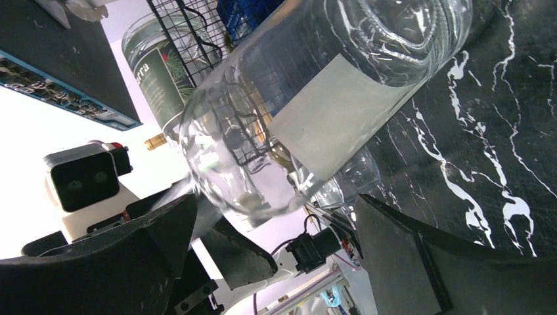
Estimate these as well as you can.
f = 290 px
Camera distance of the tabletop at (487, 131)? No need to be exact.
The z-distance from the camera to the tabletop at (487, 131) is 18 centimeters.

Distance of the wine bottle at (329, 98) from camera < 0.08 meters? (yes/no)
no

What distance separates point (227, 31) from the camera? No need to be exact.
The estimated depth of point (227, 31) from the camera is 34 centimeters.

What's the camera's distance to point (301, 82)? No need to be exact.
In this image, the depth of point (301, 82) is roughly 11 centimeters.

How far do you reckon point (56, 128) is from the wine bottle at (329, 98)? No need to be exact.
The distance of point (56, 128) from the wine bottle at (329, 98) is about 93 centimeters.

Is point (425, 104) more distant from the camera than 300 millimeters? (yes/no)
no

